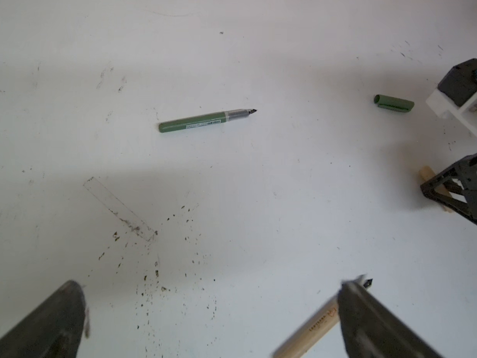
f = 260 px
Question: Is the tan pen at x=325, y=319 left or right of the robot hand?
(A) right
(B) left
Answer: A

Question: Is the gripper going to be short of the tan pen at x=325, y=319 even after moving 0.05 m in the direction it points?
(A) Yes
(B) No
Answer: A

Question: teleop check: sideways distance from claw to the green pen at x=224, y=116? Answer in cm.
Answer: 1.8 cm to the right.

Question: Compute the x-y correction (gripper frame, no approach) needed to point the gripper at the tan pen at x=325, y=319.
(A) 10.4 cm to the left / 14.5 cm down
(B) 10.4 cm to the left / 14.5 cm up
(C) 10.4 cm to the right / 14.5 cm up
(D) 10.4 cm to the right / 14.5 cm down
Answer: D

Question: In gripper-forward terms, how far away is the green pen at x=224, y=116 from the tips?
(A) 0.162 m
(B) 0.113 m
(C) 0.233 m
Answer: C

